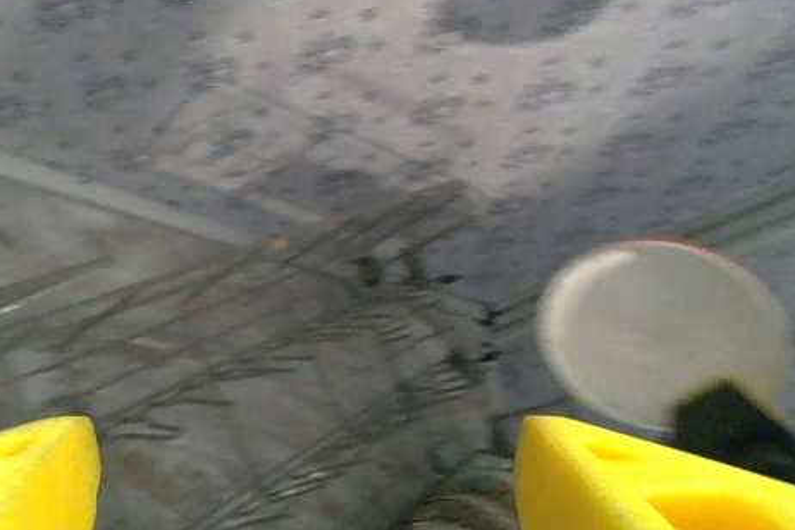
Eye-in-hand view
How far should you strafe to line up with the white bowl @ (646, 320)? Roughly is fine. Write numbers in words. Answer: right: eight inches
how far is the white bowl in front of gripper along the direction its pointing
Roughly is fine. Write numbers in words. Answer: ten inches
